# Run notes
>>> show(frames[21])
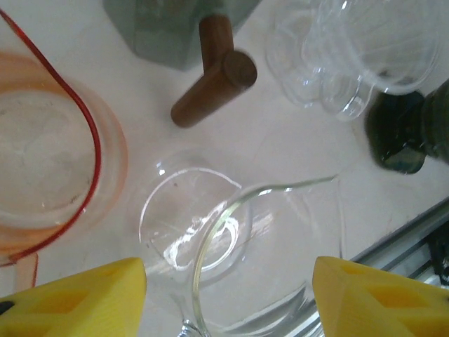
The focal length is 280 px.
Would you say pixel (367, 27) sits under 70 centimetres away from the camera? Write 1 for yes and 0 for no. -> 1
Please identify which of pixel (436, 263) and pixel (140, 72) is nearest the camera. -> Pixel (140, 72).
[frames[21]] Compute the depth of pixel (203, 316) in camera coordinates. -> 21.6 centimetres.
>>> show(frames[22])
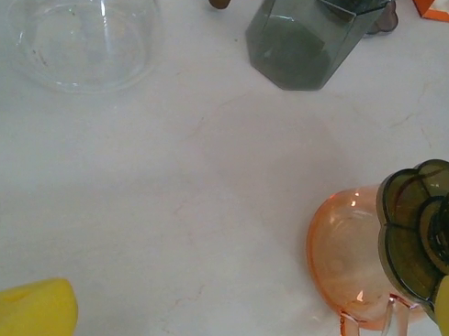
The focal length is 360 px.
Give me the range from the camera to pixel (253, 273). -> 25.3 centimetres.
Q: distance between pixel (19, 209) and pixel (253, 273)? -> 15.8 centimetres.
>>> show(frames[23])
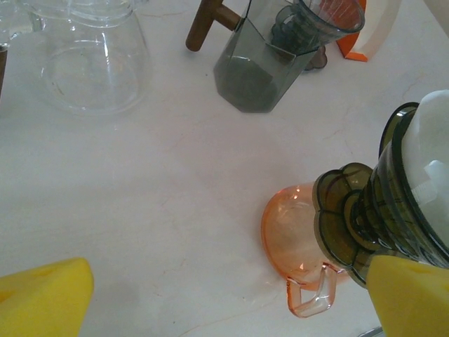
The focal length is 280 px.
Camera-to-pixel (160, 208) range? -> 25.5 centimetres.
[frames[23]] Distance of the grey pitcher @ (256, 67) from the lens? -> 27.9 centimetres.
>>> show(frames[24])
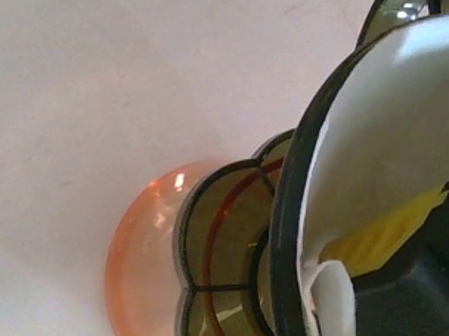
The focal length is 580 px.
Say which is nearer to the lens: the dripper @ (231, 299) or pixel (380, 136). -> Pixel (380, 136).
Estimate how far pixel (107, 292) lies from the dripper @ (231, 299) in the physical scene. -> 9.5 centimetres.
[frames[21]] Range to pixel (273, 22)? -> 23.8 centimetres.
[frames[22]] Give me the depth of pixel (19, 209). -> 23.3 centimetres.
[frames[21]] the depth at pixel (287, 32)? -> 24.4 centimetres.
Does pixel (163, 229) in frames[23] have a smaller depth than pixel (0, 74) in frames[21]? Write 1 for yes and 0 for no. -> 0
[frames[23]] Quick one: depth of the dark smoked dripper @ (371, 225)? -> 16.6 centimetres.
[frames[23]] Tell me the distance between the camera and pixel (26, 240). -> 21.1 centimetres.
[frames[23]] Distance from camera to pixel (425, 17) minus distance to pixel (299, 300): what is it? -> 40.4 centimetres.
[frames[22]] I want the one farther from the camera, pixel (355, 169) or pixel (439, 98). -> Pixel (439, 98).
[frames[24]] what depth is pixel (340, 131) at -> 10.3 centimetres.
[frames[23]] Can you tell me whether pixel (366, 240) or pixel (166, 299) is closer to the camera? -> Pixel (366, 240).
